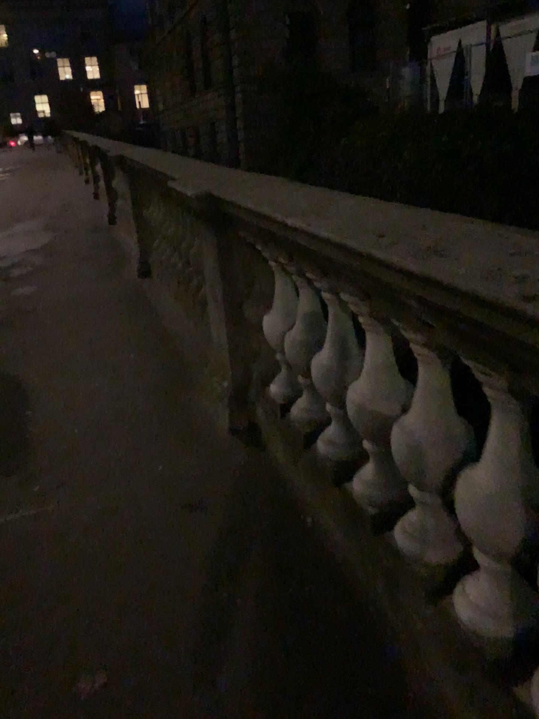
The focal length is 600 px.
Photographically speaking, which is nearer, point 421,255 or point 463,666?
point 421,255

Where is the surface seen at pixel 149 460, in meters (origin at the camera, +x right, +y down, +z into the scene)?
(-0.51, 0.46, 2.56)

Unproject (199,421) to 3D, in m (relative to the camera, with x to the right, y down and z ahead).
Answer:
(-0.33, 0.33, 2.86)

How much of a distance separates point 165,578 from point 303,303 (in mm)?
1005

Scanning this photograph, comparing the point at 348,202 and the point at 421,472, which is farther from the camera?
the point at 348,202

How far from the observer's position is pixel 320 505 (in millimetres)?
2012

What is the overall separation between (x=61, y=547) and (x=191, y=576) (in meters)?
0.51

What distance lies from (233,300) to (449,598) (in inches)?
61.1

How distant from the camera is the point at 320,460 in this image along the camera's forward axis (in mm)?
2033

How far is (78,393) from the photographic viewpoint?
3.26m

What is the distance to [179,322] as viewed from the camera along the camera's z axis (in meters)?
4.10

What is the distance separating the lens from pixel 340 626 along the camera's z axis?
1644 mm

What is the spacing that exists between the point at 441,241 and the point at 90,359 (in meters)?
2.94

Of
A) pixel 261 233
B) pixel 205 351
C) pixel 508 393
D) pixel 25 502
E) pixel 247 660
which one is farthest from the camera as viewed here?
pixel 205 351

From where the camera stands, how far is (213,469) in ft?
8.02

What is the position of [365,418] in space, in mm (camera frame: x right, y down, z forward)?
(261, 181, 1624)

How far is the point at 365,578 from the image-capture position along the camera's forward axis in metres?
1.71

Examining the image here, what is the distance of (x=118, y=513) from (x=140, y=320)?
2292 mm

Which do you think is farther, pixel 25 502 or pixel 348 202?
pixel 25 502

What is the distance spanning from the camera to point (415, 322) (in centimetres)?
117

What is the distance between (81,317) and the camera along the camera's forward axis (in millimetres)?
4520

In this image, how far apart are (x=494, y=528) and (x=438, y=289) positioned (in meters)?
0.51

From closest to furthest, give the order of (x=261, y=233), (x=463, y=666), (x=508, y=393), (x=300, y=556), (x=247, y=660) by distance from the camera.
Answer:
(x=508, y=393)
(x=463, y=666)
(x=247, y=660)
(x=300, y=556)
(x=261, y=233)
